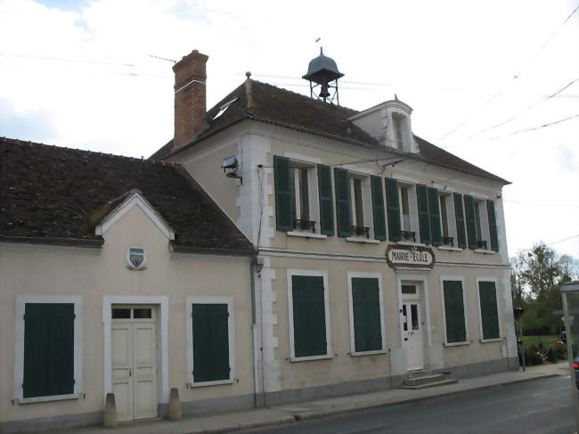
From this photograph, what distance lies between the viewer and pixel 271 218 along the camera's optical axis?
1565 centimetres

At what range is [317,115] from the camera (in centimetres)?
1936

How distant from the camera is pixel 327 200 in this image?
17.0m

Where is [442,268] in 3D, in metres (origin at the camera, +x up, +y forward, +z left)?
(-1.74, 20.34, -5.14)

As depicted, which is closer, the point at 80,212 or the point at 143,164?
the point at 80,212

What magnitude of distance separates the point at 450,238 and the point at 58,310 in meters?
13.7

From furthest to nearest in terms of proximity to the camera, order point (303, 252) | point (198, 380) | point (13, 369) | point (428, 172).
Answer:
point (428, 172)
point (303, 252)
point (198, 380)
point (13, 369)

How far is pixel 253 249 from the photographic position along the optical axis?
1498 cm

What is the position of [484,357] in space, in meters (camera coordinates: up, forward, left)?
(-4.93, 21.20, -6.82)

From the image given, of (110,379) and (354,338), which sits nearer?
(110,379)

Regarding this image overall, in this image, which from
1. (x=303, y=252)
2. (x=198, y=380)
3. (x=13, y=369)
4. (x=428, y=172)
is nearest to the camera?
(x=13, y=369)

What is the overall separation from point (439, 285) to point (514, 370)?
5.26 meters

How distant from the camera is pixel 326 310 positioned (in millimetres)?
16328

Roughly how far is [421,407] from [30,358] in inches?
343

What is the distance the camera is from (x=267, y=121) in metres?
15.7

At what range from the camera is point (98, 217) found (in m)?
12.7

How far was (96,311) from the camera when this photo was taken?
12.4 metres

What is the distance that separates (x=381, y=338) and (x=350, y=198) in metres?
4.19

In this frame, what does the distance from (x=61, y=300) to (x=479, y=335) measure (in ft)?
48.5

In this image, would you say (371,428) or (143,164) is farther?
(143,164)

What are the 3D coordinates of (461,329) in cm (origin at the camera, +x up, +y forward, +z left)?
(-381, 2052, -585)

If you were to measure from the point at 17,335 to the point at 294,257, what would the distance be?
709 cm

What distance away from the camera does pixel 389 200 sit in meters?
18.9
